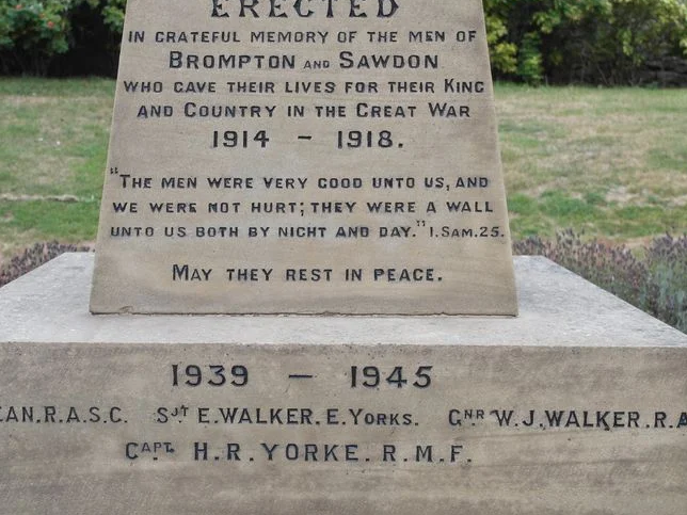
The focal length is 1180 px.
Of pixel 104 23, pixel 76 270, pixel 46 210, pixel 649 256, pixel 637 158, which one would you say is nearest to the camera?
pixel 76 270

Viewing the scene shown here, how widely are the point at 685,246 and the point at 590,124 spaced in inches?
241

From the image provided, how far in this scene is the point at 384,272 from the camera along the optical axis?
12.3 ft

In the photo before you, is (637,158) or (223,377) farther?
(637,158)

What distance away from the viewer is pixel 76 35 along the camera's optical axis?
17.4 metres

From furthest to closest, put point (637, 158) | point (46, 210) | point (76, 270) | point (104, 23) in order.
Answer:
point (104, 23), point (637, 158), point (46, 210), point (76, 270)

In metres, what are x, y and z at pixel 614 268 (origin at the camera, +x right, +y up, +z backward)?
(1.58, -0.06, -6.91)

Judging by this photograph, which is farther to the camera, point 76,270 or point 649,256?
point 649,256

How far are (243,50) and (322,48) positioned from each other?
0.25 metres

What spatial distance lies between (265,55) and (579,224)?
20.6ft

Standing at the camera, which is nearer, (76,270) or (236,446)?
(236,446)

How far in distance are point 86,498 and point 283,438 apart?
0.59 metres

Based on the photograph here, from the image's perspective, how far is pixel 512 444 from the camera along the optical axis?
3.35 metres

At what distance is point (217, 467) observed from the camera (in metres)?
3.36

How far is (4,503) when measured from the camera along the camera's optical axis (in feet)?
11.0

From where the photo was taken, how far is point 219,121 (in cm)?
373

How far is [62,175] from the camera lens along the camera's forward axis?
10.8 m

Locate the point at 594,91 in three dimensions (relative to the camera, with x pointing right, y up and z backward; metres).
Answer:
(3.45, 2.29, -16.33)

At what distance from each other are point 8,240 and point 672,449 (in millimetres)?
6692

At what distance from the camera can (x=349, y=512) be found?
3381 millimetres

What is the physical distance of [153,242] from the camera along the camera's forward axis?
373 centimetres

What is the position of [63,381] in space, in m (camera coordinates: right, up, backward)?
(-0.79, -0.35, -3.32)

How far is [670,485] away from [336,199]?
1316 mm
